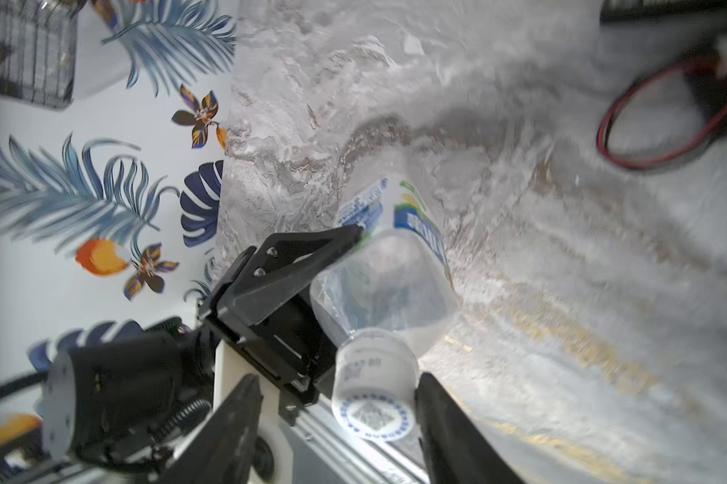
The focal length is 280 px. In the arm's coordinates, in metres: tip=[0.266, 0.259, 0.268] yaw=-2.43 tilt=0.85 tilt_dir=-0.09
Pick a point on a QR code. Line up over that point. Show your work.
QR code: pixel (369, 414)
Going straight down, the gripper lands at: (344, 388)
Gap right in the picture ≈ 0.006 m
Gap up in the picture ≈ -0.008 m
Picture right, in the arm's axes = (cos(yaw), sin(yaw)) = (cos(-2.43), sin(-2.43)) = (-0.757, -0.653)
Picture up, in the arm's axes = (-sin(yaw), cos(yaw)) = (0.653, -0.757)
Move = gap right · picture right + gap up · picture up = 0.006 · (-0.757, -0.653) + (-0.008) · (0.653, -0.757) = (-0.010, 0.002) m
New position = tip + move = (0.266, 0.259) + (-0.010, 0.002) = (0.256, 0.261) m
Length of the move = √((-0.010)² + 0.002²) = 0.010 m
Lined up before the move (within 0.02 m)? 0.010 < 0.02, so yes
